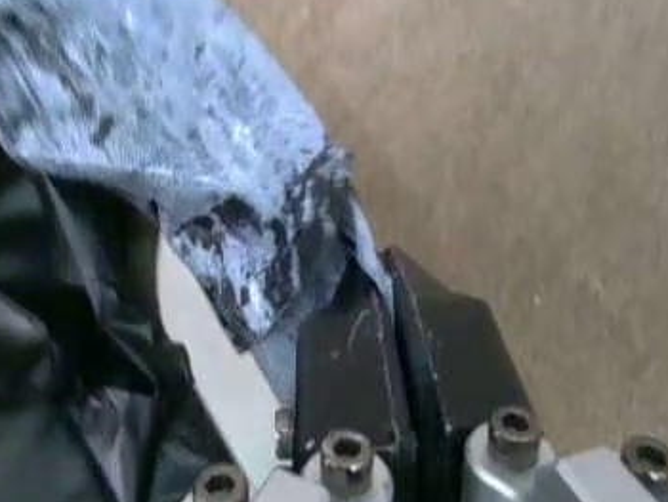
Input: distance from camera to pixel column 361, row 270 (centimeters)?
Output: 12.5cm
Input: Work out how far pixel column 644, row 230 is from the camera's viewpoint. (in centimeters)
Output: 38.4cm
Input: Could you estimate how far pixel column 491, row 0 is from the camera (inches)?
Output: 18.8in
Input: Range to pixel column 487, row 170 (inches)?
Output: 17.5in
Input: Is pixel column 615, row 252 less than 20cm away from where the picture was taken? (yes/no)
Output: no
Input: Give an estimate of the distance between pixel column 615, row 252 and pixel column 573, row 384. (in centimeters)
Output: 6.7cm
